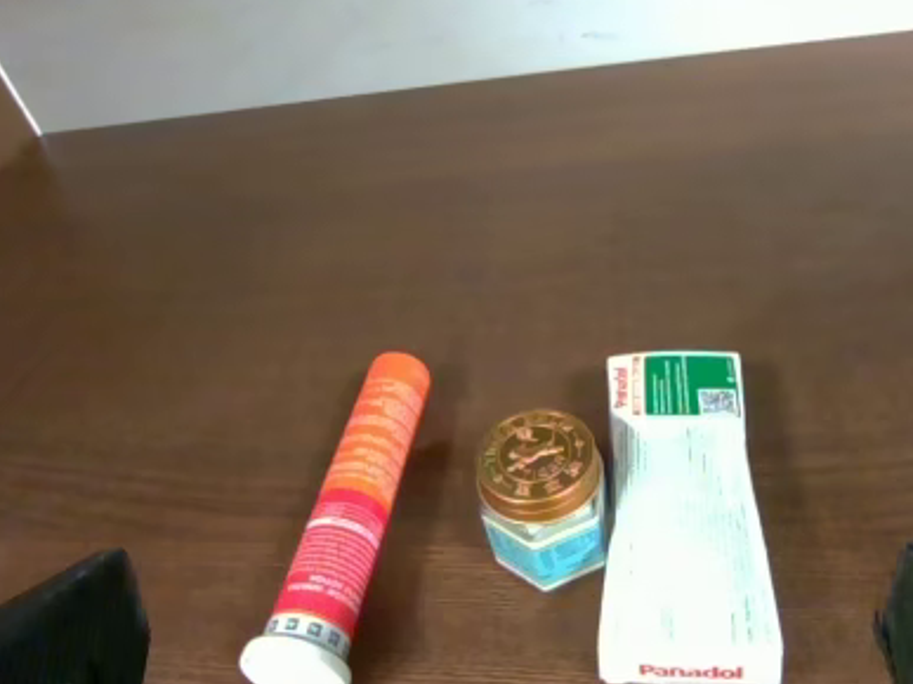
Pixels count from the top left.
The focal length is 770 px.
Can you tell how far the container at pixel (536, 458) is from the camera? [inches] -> 9.6
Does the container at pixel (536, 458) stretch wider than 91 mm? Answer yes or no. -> no
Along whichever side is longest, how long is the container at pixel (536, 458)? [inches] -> 2.4
